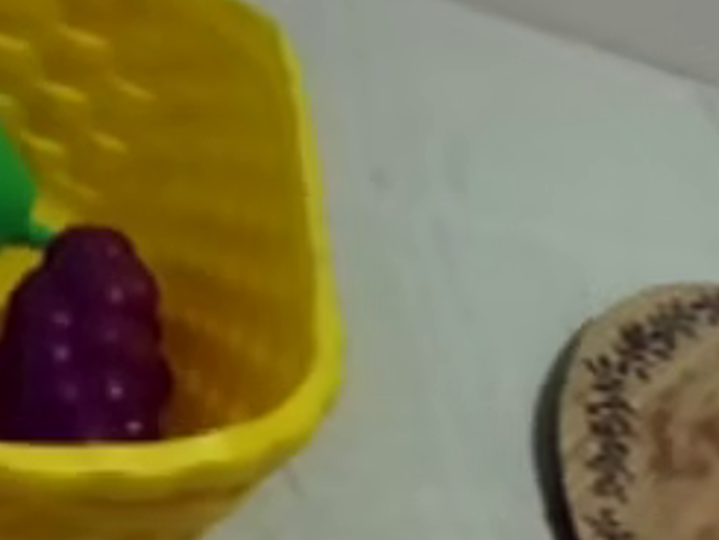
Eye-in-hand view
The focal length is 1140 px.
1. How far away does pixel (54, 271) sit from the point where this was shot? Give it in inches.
I'd say 12.7 inches.
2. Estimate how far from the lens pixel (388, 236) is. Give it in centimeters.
Approximately 48.8 centimeters.
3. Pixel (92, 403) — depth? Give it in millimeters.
The camera is 289 millimeters from pixel (92, 403).
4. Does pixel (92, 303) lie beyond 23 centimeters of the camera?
yes
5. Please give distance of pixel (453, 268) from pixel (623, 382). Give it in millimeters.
I'd say 91 millimeters.
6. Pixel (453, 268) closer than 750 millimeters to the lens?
yes
